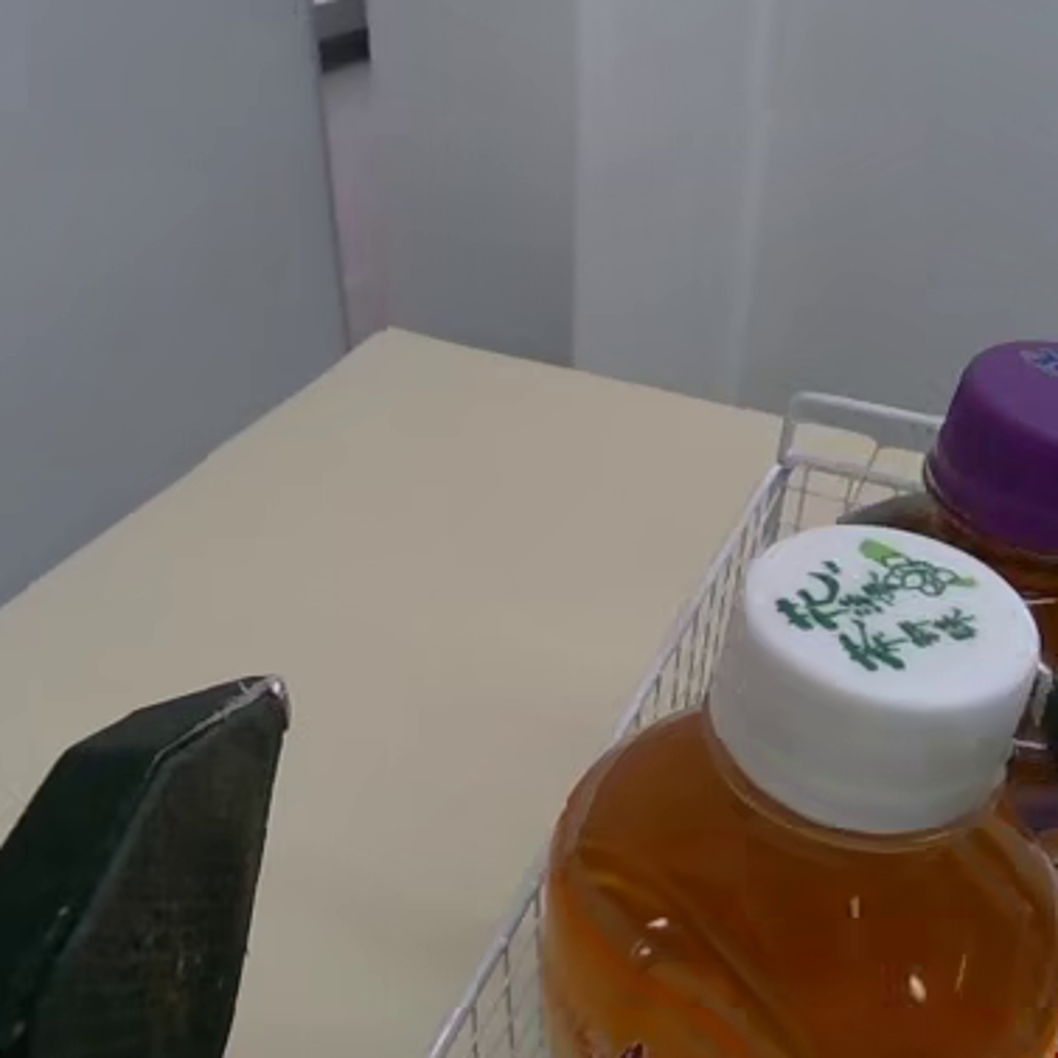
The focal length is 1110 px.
Estimate how far the white cap located at [876, 672] lies from the dark bottle located at [1050, 464] in the physical scene. (in cm)
6.4 centimetres
Does the white cap located at [876, 672] have a width larger than 7 centimetres? (Y/N)
N
Where along the depth axis is the orange bottle located at [806, 947], counting from the camera? (in cm)
11.3 centimetres
Can you tell me whether the white cap located at [876, 672] or the dark bottle located at [1050, 464] is closer to the camera?
the white cap
